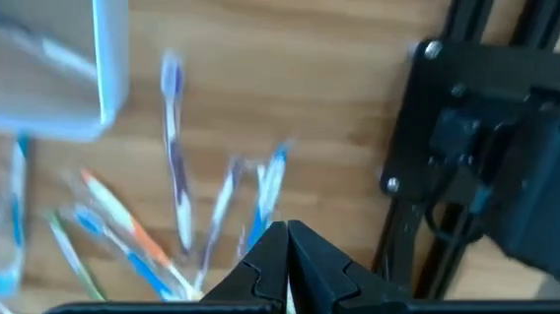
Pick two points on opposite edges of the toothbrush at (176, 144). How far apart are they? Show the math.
Physical size ≈ 18.3 cm
Edges: (170, 51), (183, 250)
Size in the image = √((183 - 170)² + (250 - 51)²) = 199 px
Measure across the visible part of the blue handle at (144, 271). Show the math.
Physical size ≈ 5.6 cm
Edges: (129, 254), (165, 293)
Size in the image = √((165 - 129)² + (293 - 254)²) = 53 px
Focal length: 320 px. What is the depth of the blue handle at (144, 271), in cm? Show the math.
Distance from the camera = focal length × physical size / size in the image = 320 × 5.6 / 53 = 33.8 cm
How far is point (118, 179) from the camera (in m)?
0.29
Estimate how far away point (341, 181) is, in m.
0.30
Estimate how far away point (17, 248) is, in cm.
31.9
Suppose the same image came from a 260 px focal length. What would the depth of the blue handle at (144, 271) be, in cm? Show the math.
Distance from the camera = focal length × physical size / size in the image = 260 × 5.6 / 53 = 27.5 cm
